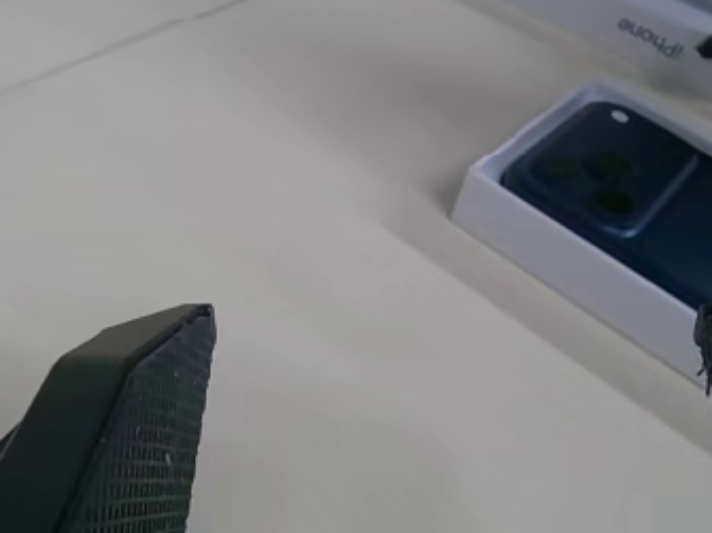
1. The surface at (54, 500) vs the surface at (623, 213), which is nearer the lens? Tell me briefly.
It's the surface at (54, 500).
2. Between the surface at (674, 117) and the surface at (126, 45), which is at greater depth? Tell me briefly.
The surface at (674, 117), I'd say.
3. What depth would a depth sensor at the camera report for the surface at (623, 432) in millimeters? Tell me briefly.
Depth: 210 millimetres.
4. What's farther from the viewpoint: the surface at (528, 156) or the surface at (532, 389)? Tell me briefly.
It would be the surface at (528, 156).
5. I'm wondering how far the surface at (623, 432) is from the surface at (674, 117). I need it in millimeters. Tell me briefly.
Somewhere around 167 millimetres.
